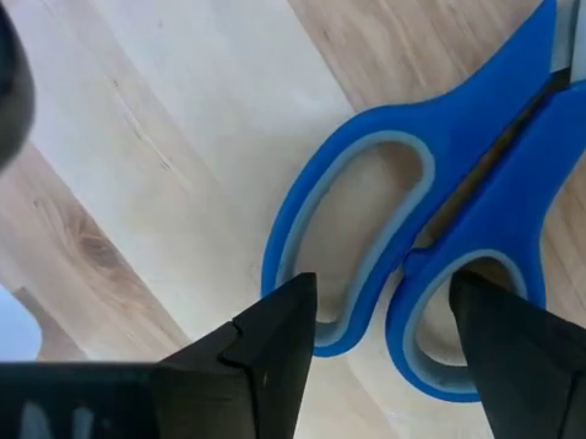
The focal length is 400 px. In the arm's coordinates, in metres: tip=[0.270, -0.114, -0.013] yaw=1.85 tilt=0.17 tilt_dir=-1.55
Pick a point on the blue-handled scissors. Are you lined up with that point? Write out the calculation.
Blue-handled scissors: pixel (576, 39)
Where the gripper would land: (388, 291)
Gap right in the image ≈ 0.038 m
Gap up in the image ≈ 0.062 m
Image right, in the arm's axes = (cos(yaw), sin(yaw)) = (cos(1.85), sin(1.85)) = (-0.276, 0.961)
Image up, in the arm's axes = (-sin(yaw), cos(yaw)) = (-0.961, -0.276)
Move = gap right × image right + gap up × image up = 0.038 × (-0.276, 0.961) + 0.062 × (-0.961, -0.276) = (-0.070, 0.019) m
New position = tip + move = (0.270, -0.114) + (-0.070, 0.019) = (0.200, -0.095) m
Length of the move = √((-0.070)² + 0.019²) = 0.073 m
Lined up (within 0.02 m)? 0.073 ≥ 0.02, so no
